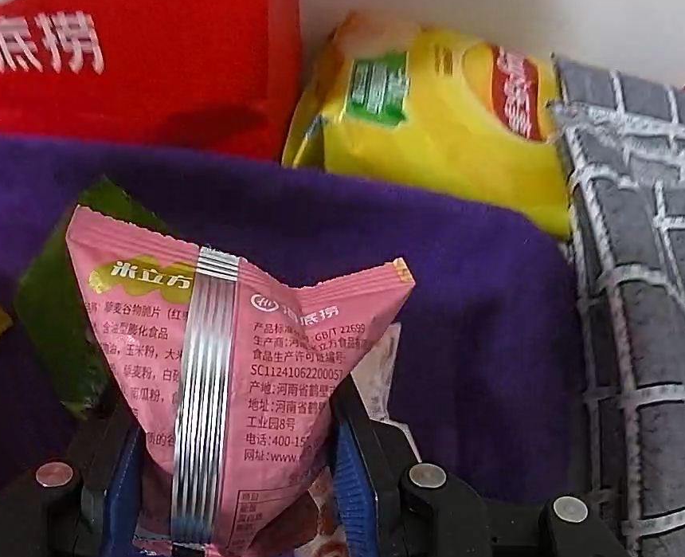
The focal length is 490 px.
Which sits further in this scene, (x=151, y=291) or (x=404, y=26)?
(x=404, y=26)

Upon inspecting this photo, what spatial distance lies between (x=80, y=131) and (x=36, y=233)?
55 mm

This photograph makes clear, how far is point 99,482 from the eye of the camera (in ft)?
0.23

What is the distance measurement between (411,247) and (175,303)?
4.90 inches

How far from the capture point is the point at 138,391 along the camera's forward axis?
85 mm

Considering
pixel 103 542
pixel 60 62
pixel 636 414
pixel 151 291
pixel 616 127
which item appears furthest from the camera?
pixel 616 127

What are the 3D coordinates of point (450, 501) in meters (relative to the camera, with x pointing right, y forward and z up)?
(0.019, 0.075, -0.037)

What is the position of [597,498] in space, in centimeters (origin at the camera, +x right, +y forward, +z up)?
(10.6, 16.3, -8.6)

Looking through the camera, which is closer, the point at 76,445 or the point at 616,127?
the point at 76,445

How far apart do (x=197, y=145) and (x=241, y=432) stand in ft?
0.47

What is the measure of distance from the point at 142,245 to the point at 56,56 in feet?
0.39

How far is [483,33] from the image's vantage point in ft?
0.85

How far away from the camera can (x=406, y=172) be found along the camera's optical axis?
20.5 cm

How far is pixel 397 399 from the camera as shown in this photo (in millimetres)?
178

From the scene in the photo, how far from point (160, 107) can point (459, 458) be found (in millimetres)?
175

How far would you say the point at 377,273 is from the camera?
113 millimetres

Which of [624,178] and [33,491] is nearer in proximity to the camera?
[33,491]

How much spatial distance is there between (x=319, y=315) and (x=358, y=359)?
0.01 m

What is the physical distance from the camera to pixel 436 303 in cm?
19.6

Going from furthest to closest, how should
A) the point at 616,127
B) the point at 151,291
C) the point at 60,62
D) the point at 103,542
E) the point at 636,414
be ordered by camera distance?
1. the point at 616,127
2. the point at 60,62
3. the point at 636,414
4. the point at 151,291
5. the point at 103,542

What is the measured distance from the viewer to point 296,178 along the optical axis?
0.20 meters

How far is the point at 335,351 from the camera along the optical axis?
96mm

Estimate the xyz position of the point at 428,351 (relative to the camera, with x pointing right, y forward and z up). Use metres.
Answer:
(0.034, 0.188, -0.028)
